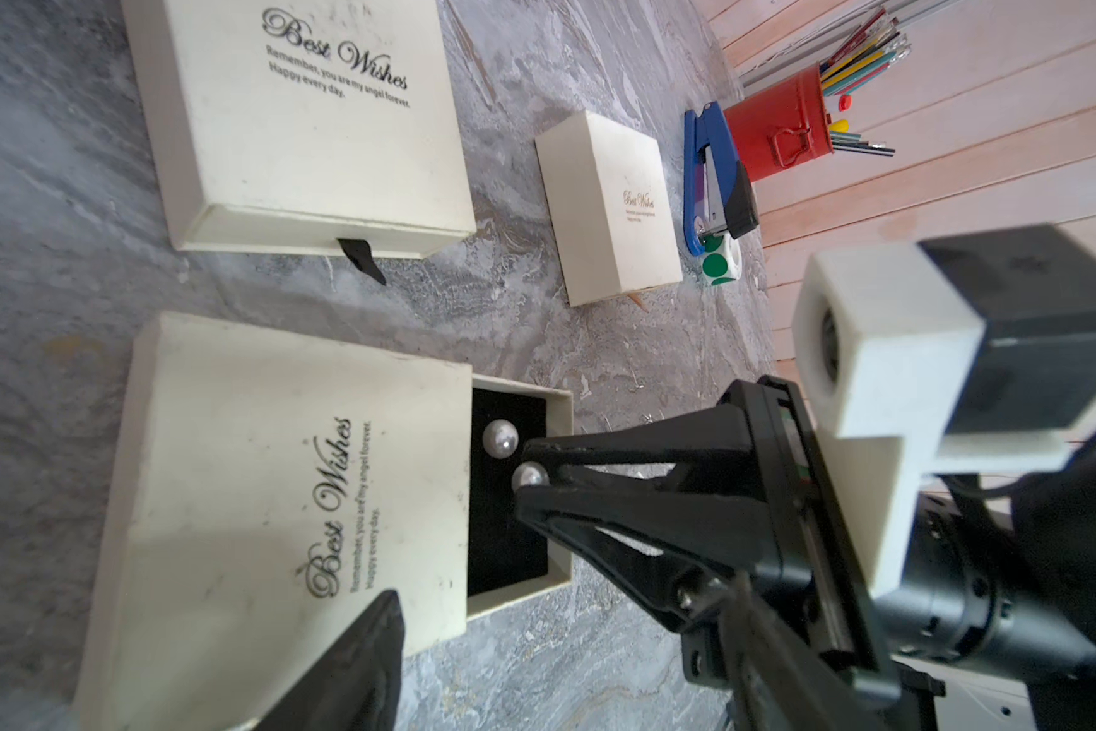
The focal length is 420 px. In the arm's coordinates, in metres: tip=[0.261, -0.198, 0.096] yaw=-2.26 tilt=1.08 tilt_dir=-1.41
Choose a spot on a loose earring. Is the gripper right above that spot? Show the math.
Loose earring: pixel (498, 439)
Where the gripper would land: (443, 574)
Gap right in the picture ≈ 0.024 m
Gap up in the picture ≈ 0.038 m
Picture right, in the arm's axes = (cos(yaw), sin(yaw)) = (cos(-2.26), sin(-2.26)) = (-0.636, -0.772)
Picture up, in the arm's axes = (-sin(yaw), cos(yaw)) = (0.772, -0.636)
Move = gap right * picture right + gap up * picture up = 0.024 * (-0.636, -0.772) + 0.038 * (0.772, -0.636) = (0.014, -0.043) m
Goal = tip + move = (0.261, -0.198) + (0.014, -0.043) = (0.275, -0.241) m
Distance to move = sqrt(0.014^2 + (-0.043)^2) = 0.045 m
Lined up (within 0.02 m)? 0.045 >= 0.02, so no
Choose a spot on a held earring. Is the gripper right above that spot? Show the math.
Held earring: pixel (529, 477)
Where the gripper would land: (443, 574)
Gap right in the picture ≈ 0.032 m
Gap up in the picture ≈ 0.025 m
Picture right, in the arm's axes = (cos(yaw), sin(yaw)) = (cos(-2.26), sin(-2.26)) = (-0.636, -0.772)
Picture up, in the arm's axes = (-sin(yaw), cos(yaw)) = (0.772, -0.636)
Move = gap right * picture right + gap up * picture up = 0.032 * (-0.636, -0.772) + 0.025 * (0.772, -0.636) = (-0.001, -0.041) m
Goal = tip + move = (0.261, -0.198) + (-0.001, -0.041) = (0.260, -0.239) m
Distance to move = sqrt((-0.001)^2 + (-0.041)^2) = 0.041 m
Lined up (within 0.02 m)? 0.041 >= 0.02, so no
